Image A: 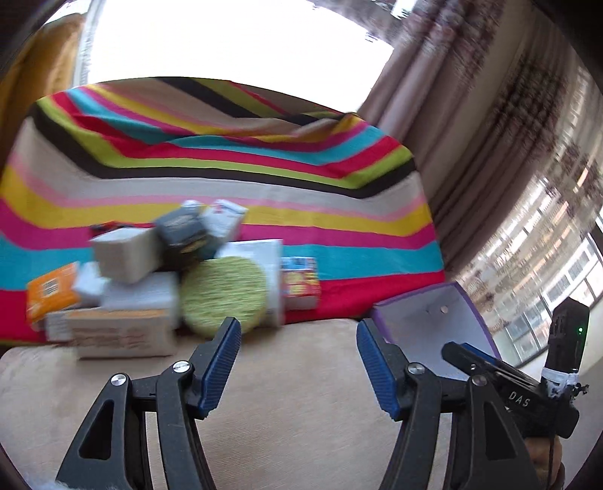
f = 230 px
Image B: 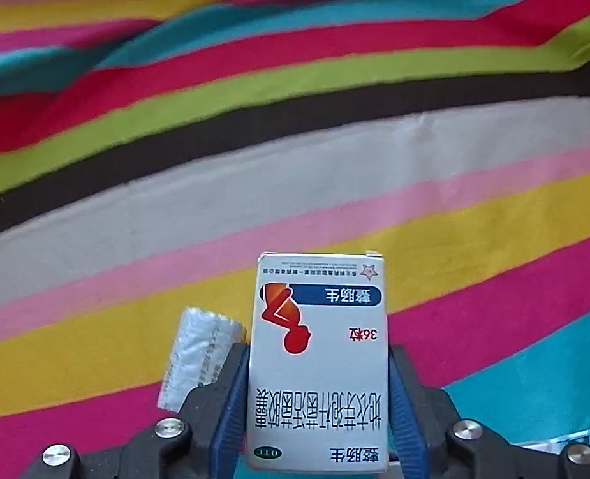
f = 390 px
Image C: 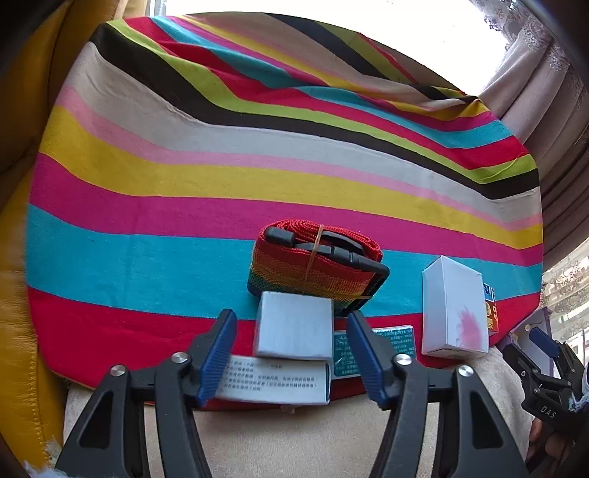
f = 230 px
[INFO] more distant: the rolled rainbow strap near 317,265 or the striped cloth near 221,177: striped cloth
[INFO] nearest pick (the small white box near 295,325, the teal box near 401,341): small white box
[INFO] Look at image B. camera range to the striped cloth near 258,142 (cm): 24
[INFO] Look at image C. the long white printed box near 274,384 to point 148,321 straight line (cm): 10
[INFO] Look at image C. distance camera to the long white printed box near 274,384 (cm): 10
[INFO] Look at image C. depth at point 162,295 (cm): 14
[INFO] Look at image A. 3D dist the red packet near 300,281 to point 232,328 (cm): 14
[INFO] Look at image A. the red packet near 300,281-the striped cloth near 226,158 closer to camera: red packet
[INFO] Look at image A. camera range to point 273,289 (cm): 21
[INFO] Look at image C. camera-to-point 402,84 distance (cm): 37
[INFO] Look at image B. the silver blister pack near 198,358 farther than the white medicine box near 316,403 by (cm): 4
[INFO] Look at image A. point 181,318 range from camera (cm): 16
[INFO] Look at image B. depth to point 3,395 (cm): 15
